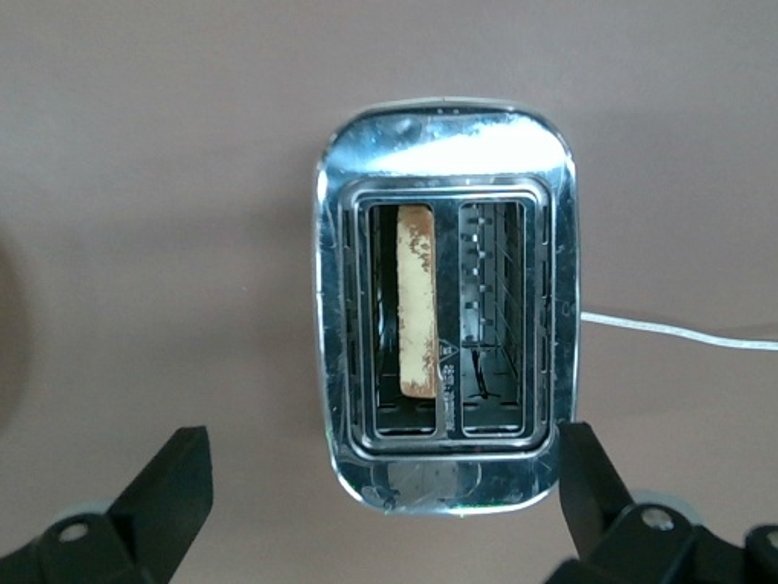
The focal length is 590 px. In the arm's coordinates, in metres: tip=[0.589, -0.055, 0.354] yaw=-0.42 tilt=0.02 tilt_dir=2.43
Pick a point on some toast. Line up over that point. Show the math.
Toast: at (416, 303)
Going straight down, the gripper lands at: (408, 291)
Gap right in the picture ≈ 0.005 m
Gap up in the picture ≈ -0.006 m
Picture right, in the arm's axes = (cos(yaw), sin(yaw)) = (cos(-0.42), sin(-0.42)) = (0.913, -0.408)
Picture up, in the arm's axes = (-sin(yaw), cos(yaw)) = (0.408, 0.913)
Move = gap right × picture right + gap up × picture up = 0.005 × (0.913, -0.408) + (-0.006) × (0.408, 0.913) = (0.002, -0.008) m
Target = tip + move = (0.589, -0.055) + (0.002, -0.008) = (0.591, -0.063) m
Distance to move = √(0.002² + (-0.008)²) = 0.008 m
Lined up before moving (within 0.02 m)? 0.008 < 0.02, so yes
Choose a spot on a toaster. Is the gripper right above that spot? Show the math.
Toaster: at (447, 156)
Going straight down, the gripper lands at: (408, 291)
Gap right in the picture ≈ 0.023 m
Gap up in the picture ≈ 0.076 m
Picture right, in the arm's axes = (cos(yaw), sin(yaw)) = (cos(-0.42), sin(-0.42)) = (0.913, -0.408)
Picture up, in the arm's axes = (-sin(yaw), cos(yaw)) = (0.408, 0.913)
Move = gap right × picture right + gap up × picture up = 0.023 × (0.913, -0.408) + 0.076 × (0.408, 0.913) = (0.052, 0.060) m
Target = tip + move = (0.589, -0.055) + (0.052, 0.060) = (0.641, 0.005) m
Distance to move = √(0.052² + 0.060²) = 0.079 m
Lined up (within 0.02 m)? 0.079 ≥ 0.02, so no
